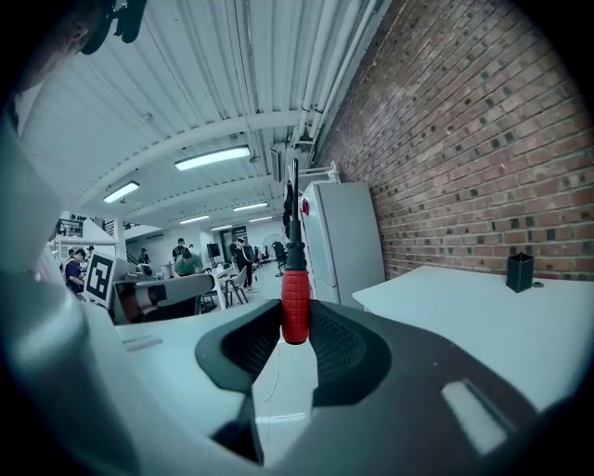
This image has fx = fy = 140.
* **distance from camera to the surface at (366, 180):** 1.3 m
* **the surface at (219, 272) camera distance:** 2.2 m
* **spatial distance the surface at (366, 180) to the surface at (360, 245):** 0.7 m
